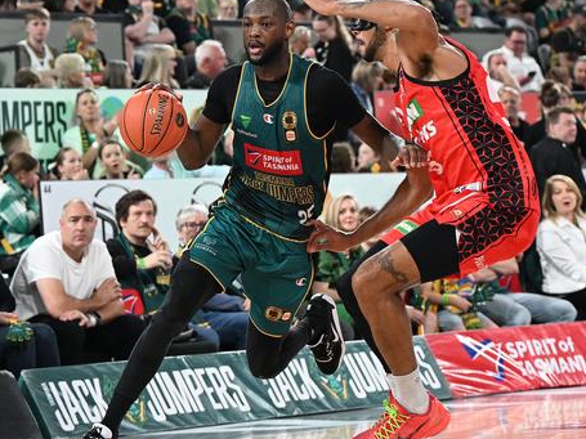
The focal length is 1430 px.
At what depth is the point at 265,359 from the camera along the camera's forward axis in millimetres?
8000

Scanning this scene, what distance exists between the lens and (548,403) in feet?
34.7

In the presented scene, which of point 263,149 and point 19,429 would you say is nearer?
point 263,149

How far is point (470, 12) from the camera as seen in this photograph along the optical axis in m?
21.6

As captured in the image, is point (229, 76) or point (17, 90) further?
point (17, 90)

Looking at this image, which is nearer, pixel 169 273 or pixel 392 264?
pixel 392 264

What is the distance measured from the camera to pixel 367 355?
1138cm

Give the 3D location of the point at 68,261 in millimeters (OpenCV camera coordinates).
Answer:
(-1647, 312, 10491)

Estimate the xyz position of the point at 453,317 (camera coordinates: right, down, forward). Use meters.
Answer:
(1.45, 0.88, 12.83)

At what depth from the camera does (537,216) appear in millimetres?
7208

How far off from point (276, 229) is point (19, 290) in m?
3.54

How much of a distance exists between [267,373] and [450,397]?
3775 mm

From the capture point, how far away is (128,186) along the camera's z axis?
11.5m

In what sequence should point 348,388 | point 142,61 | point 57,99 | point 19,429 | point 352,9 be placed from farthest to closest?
point 142,61 > point 57,99 > point 348,388 > point 19,429 > point 352,9

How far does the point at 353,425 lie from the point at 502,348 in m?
2.91

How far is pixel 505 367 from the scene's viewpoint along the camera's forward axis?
39.7ft

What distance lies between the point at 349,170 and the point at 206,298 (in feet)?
21.3

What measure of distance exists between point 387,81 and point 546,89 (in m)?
1.80

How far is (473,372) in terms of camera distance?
1188 cm

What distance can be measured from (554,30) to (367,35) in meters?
15.7

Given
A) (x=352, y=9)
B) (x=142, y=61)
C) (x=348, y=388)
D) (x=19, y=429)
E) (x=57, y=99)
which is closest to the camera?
(x=352, y=9)

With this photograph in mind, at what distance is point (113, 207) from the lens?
11.4 metres

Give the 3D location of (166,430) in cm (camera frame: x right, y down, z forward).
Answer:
(-87, 146, 987)
